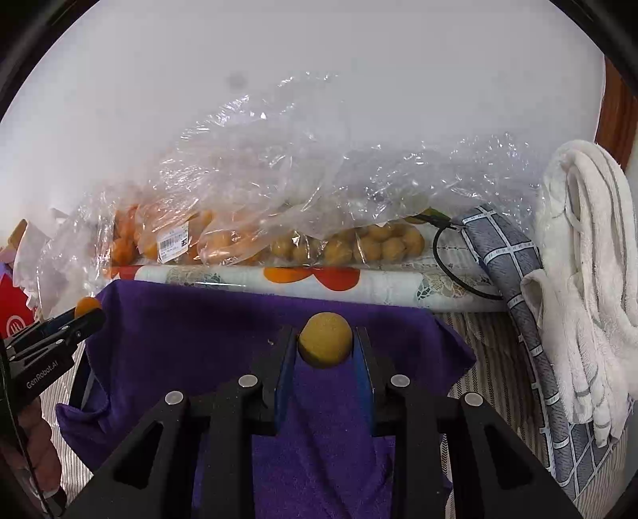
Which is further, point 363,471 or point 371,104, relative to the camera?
point 371,104

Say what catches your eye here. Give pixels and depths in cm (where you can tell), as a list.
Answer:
- round tan fruit (326, 338): 10.7 cm
- rolled flower-print sheet (359, 284): 19.1 cm
- white towel (590, 260)
- grey checked cloth (514, 272): 15.2 cm

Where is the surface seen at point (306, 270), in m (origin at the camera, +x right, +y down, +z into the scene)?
(-0.015, -0.001, 0.207)

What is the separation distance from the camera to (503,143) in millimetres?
157

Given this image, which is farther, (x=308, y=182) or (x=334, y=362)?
(x=308, y=182)

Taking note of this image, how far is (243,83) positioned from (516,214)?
300 millimetres

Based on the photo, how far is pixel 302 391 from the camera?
0.535 feet

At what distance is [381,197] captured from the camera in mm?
175

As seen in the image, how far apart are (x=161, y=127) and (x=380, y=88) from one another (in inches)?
10.28

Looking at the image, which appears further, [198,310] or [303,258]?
[303,258]

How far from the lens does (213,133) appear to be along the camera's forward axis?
0.203 meters

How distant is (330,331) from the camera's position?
4.27 inches

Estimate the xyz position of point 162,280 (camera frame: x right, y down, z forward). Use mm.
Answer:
(-158, 9, 203)

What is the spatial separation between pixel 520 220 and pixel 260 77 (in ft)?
0.944

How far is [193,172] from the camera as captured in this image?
23.0 cm

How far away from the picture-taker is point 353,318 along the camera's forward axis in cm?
16.8

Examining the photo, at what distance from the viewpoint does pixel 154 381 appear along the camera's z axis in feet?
0.545

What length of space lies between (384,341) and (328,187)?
0.130 m
